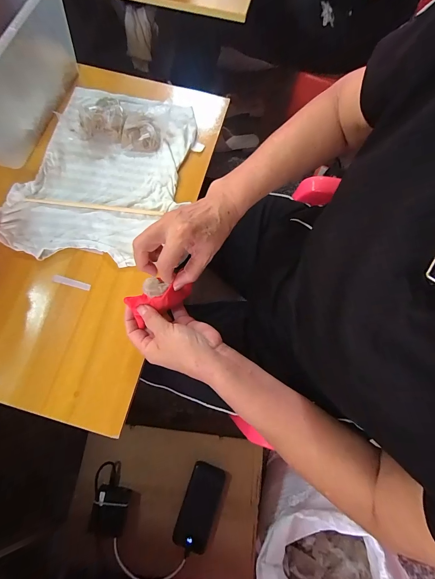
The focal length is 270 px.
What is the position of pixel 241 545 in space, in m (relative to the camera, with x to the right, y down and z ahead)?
(0.049, 0.557, 0.605)

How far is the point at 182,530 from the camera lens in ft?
1.955

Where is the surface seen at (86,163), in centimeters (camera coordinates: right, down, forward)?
(-22.8, -21.9, 44.7)

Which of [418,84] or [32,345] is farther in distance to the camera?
[32,345]

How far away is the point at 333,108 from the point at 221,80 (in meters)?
0.914

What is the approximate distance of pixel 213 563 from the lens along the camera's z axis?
589mm

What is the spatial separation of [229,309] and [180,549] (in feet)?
1.746

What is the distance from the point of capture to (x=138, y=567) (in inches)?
22.32

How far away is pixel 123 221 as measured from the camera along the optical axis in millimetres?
424

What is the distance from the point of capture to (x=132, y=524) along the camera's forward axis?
0.583 m

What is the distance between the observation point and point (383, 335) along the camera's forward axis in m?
0.208

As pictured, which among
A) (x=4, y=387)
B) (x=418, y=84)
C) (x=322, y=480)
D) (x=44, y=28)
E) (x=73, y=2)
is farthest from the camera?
(x=73, y=2)

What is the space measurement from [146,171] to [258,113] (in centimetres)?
89.1

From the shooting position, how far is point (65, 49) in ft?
1.478

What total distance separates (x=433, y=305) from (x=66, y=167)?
52.4cm

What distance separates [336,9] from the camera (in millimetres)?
601

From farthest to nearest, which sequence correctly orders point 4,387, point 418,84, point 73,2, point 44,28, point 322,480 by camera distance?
1. point 73,2
2. point 44,28
3. point 4,387
4. point 322,480
5. point 418,84

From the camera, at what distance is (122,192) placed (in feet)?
1.443

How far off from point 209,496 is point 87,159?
74.3cm

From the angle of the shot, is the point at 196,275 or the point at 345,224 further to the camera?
the point at 196,275

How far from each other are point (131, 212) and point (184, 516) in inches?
25.67

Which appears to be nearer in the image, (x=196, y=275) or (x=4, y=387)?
(x=196, y=275)

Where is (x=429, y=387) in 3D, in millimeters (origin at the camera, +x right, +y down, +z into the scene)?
(132, 61, 178)
